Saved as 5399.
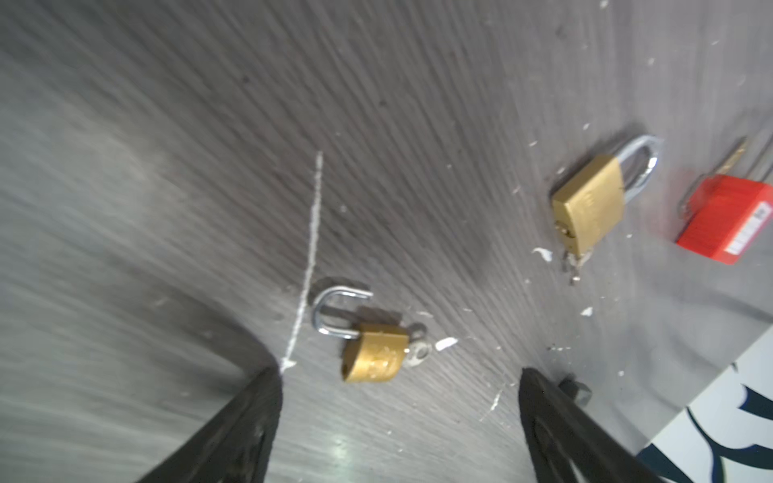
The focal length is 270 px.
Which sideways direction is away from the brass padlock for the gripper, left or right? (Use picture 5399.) left
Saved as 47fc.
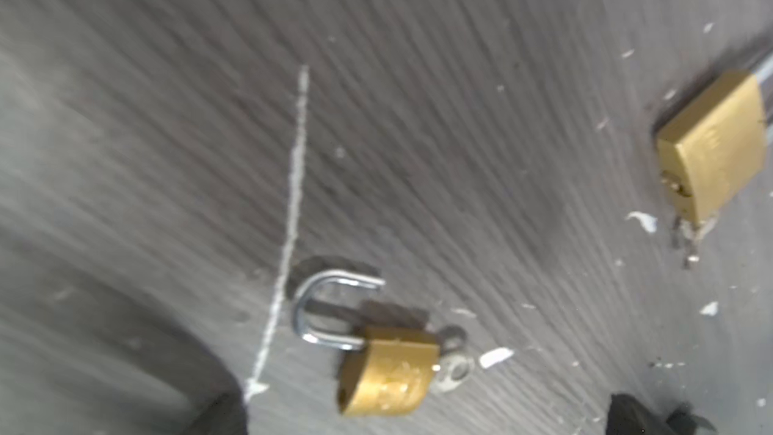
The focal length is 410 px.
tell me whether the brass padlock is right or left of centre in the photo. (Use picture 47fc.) right
